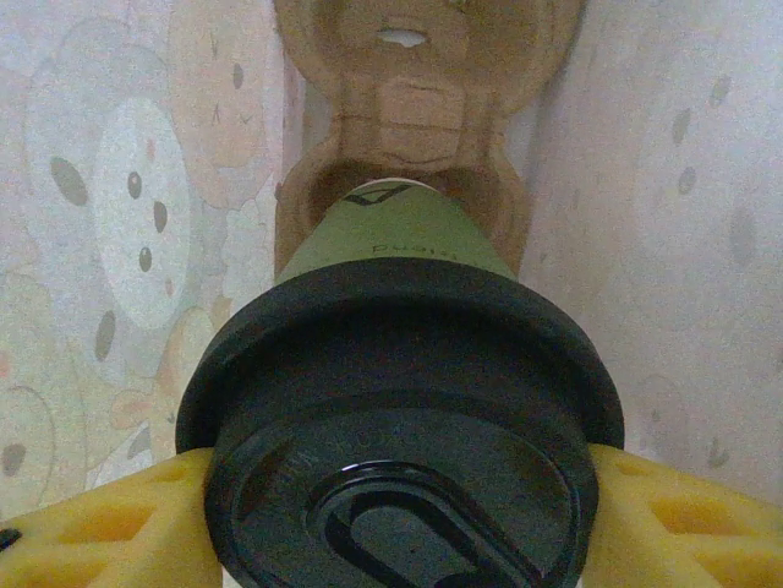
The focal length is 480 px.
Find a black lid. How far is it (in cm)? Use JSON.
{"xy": [400, 413], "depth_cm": 6.5}
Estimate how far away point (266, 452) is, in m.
0.068
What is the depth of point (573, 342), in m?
0.079
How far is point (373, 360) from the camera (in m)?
0.069
